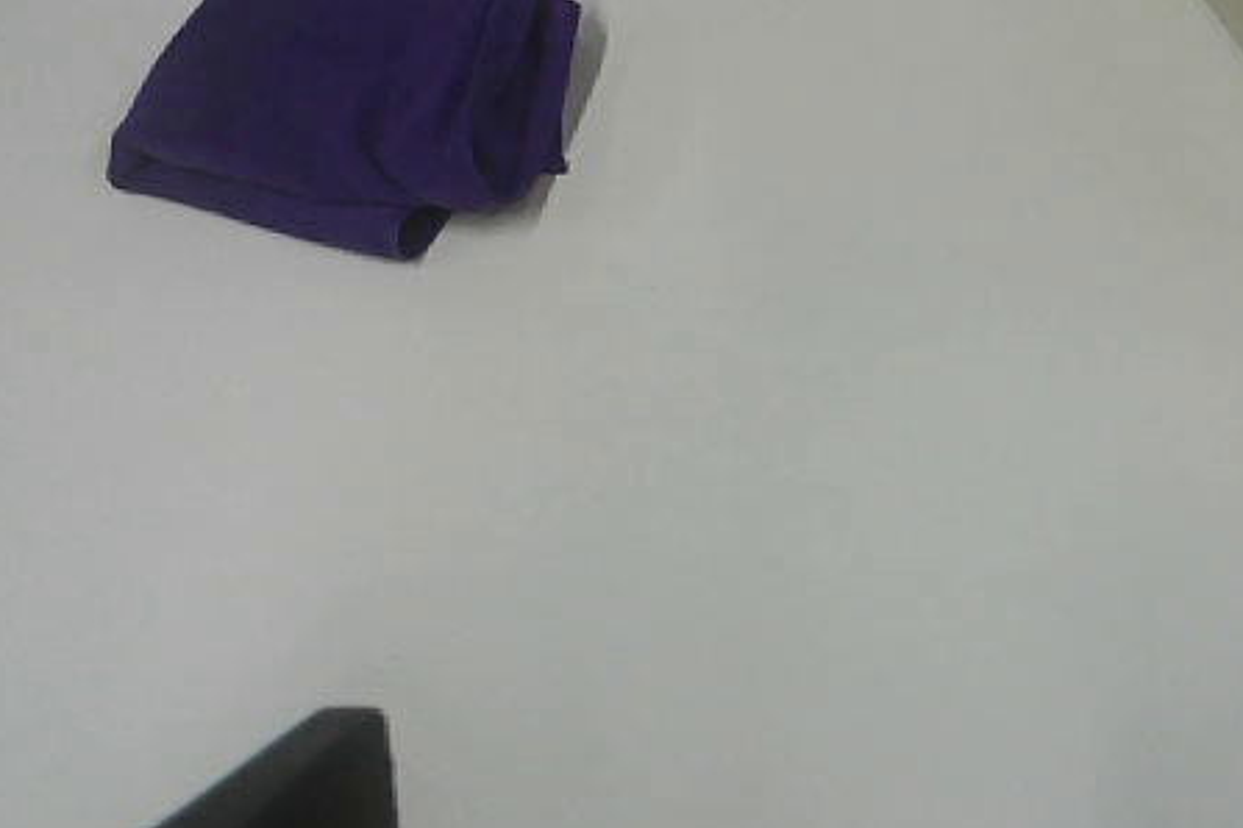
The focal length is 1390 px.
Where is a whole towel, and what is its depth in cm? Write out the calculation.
Pixel: (351, 93)
Edge pixels: (132, 105), (591, 90)
Apparent size = √((591 - 132)² + (105 - 90)²) = 459 px
Actual size ≈ 18.3 cm
Depth = focal length · actual size / apparent size = 1390 · 18.3 / 459 = 55.4 cm
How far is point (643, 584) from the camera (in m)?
0.450
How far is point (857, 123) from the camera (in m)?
0.532
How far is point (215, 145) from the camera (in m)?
0.547
